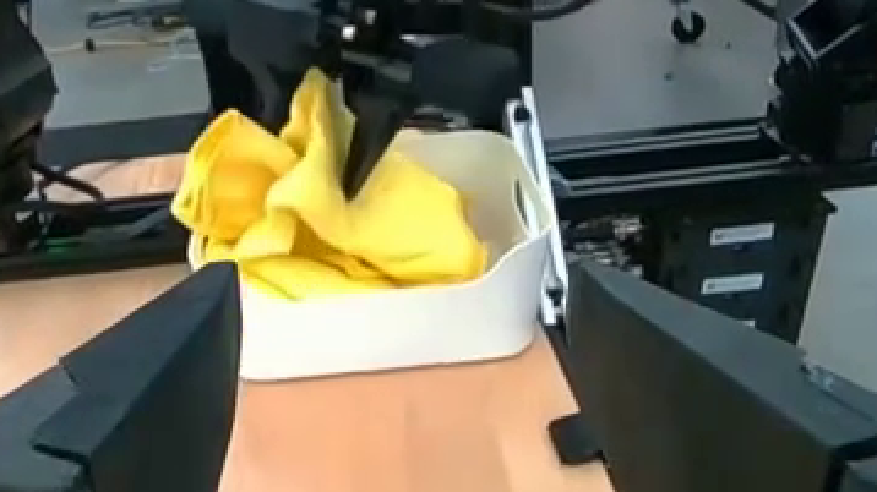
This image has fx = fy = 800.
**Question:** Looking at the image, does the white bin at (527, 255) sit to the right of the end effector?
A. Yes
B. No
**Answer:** A

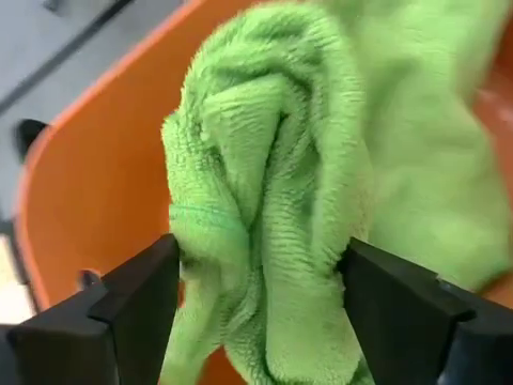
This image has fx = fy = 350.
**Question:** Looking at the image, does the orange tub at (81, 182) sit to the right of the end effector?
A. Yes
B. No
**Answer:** B

